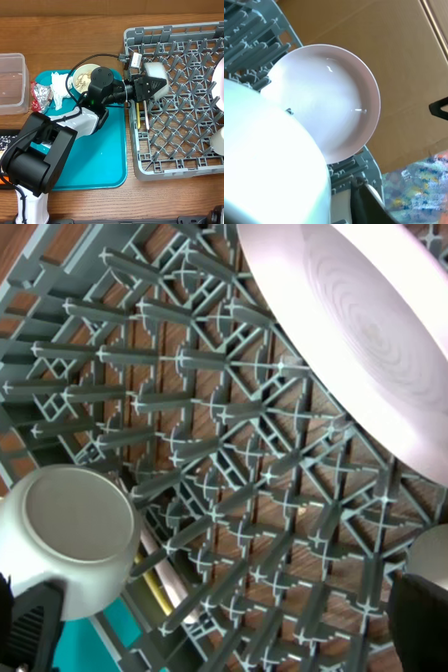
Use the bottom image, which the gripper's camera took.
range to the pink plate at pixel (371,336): 28.2 centimetres.
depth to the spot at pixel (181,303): 37.4 centimetres.
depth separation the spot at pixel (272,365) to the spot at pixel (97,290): 6.1 centimetres.
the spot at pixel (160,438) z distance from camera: 41.1 centimetres.
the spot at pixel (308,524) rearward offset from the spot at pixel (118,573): 7.6 centimetres.
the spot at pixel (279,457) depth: 35.6 centimetres.
